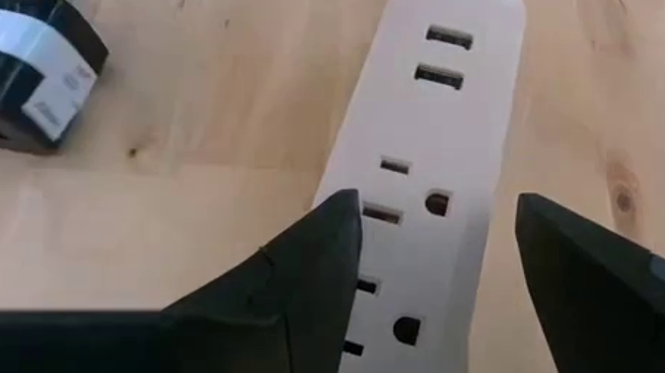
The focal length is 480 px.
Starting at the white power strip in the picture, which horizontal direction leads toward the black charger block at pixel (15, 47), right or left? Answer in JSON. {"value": "left"}
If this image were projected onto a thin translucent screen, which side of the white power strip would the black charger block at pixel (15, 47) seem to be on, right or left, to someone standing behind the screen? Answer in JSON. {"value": "right"}
